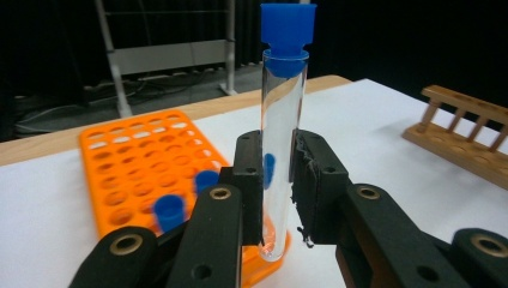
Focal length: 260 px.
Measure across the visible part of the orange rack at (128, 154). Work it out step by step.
Physical size ≈ 12.4 cm
Edge pixels: (89, 186), (223, 159)
Size in the image = √((223 − 89)² + (186 − 159)²) = 137 px
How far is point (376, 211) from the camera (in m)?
0.064
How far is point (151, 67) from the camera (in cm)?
162.7
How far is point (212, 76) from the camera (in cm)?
222.8
